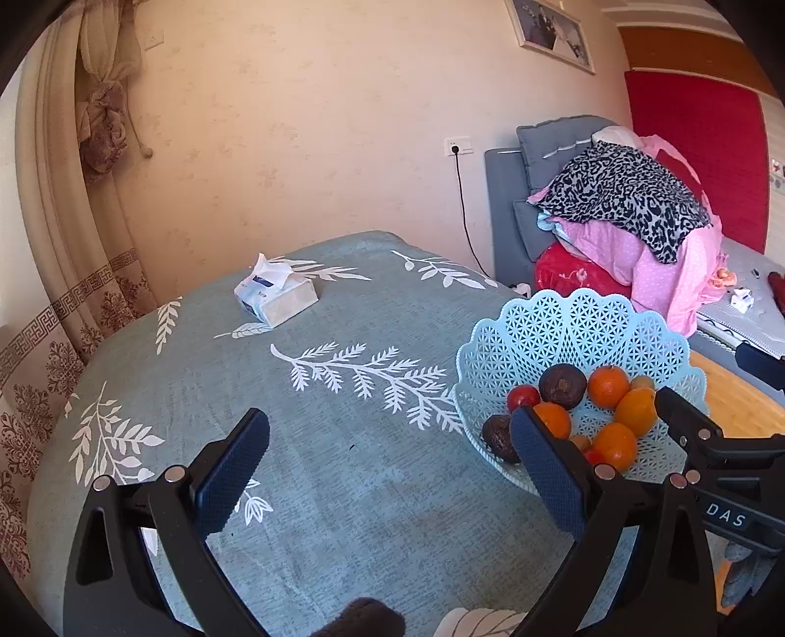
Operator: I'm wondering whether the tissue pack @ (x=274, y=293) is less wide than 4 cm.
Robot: no
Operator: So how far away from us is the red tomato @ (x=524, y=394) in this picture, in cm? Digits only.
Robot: 22.1
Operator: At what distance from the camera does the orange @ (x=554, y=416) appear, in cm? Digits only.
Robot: 18.8
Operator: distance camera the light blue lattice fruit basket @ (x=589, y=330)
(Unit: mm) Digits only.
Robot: 256
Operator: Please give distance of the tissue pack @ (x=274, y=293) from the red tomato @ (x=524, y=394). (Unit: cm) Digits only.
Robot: 34.9
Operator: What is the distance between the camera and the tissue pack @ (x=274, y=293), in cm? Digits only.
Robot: 41.2
